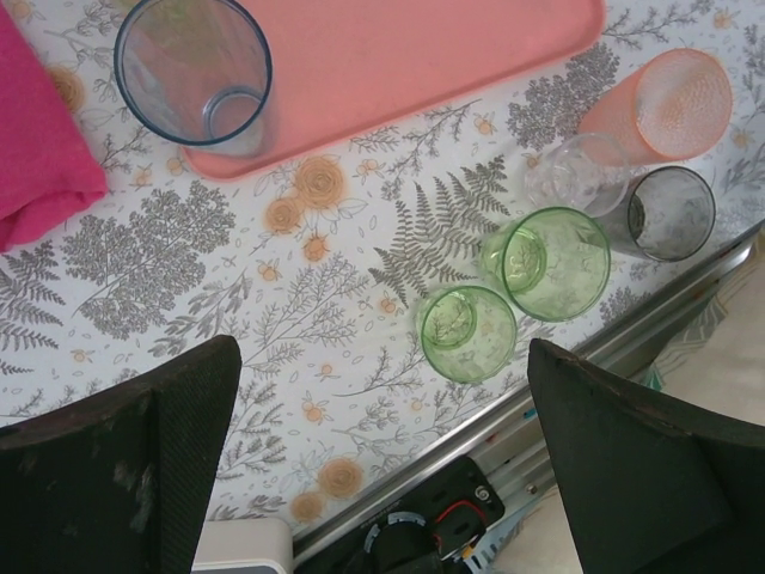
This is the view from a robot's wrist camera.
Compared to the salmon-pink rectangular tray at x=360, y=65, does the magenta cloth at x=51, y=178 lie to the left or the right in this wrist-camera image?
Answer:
left
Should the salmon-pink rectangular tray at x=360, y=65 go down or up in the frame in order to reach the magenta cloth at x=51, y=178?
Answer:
down
